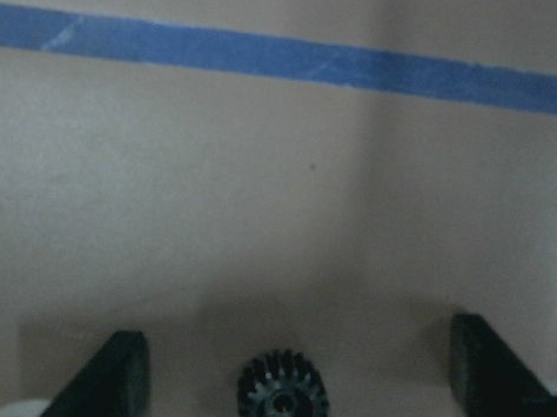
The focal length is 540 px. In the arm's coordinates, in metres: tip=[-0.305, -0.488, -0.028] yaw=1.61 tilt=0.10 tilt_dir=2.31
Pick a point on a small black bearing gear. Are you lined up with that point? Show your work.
Small black bearing gear: pixel (281, 388)
Going straight down, the gripper lands at: (291, 332)
Gap right in the image ≈ -0.006 m
Gap up in the image ≈ -0.003 m
Image right, in the arm's axes = (cos(yaw), sin(yaw)) = (cos(1.61), sin(1.61)) = (-0.039, 0.999)
Image up, in the arm's axes = (-sin(yaw), cos(yaw)) = (-0.999, -0.039)
Move = gap right × image right + gap up × image up = -0.006 × (-0.039, 0.999) + (-0.003) × (-0.999, -0.039) = (0.003, -0.006) m
New position = tip + move = (-0.305, -0.488) + (0.003, -0.006) = (-0.302, -0.494) m
Length of the move = √(0.003² + (-0.006)²) = 0.007 m
Lined up (within 0.02 m)? 0.007 < 0.02, so yes
